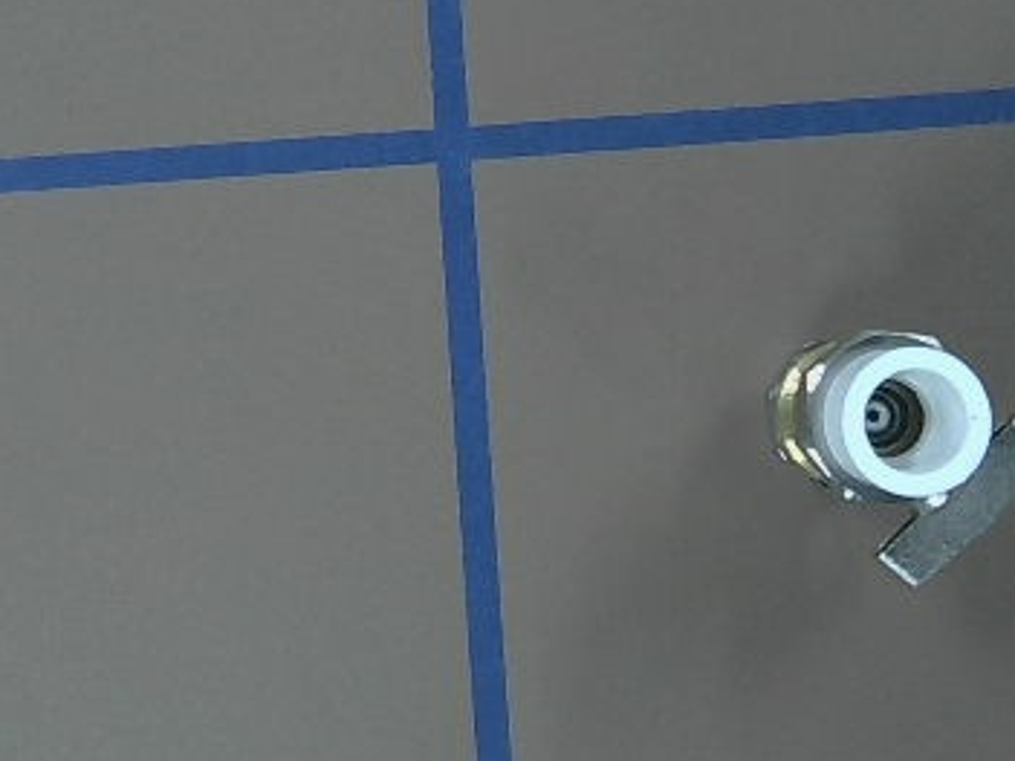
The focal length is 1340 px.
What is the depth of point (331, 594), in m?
0.390
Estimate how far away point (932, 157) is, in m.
0.392
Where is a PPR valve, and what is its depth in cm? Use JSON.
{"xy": [894, 449], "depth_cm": 32.3}
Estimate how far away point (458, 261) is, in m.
0.392
